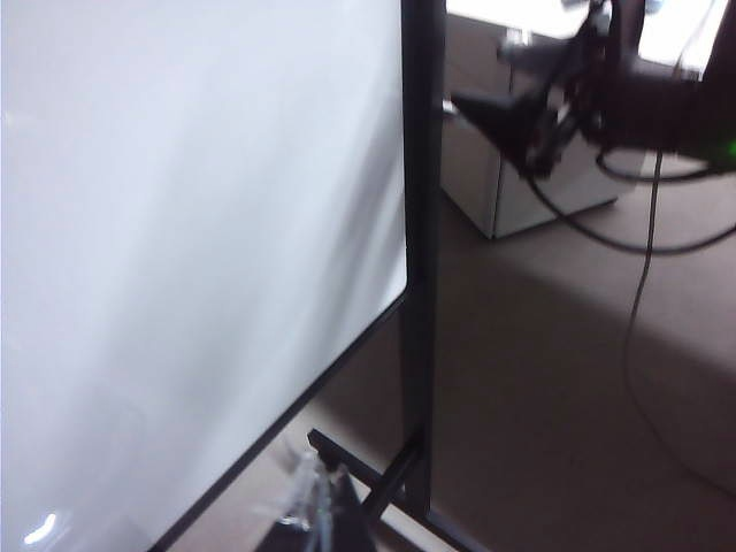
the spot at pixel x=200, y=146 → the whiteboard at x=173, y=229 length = 4.7 cm
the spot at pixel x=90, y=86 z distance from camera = 22.0 cm
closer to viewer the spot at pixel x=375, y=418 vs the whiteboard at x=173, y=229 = the whiteboard at x=173, y=229
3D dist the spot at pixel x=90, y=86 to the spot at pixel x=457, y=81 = 127.9 cm
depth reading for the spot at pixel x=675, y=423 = 114.9 cm
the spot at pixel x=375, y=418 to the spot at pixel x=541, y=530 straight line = 41.0 cm
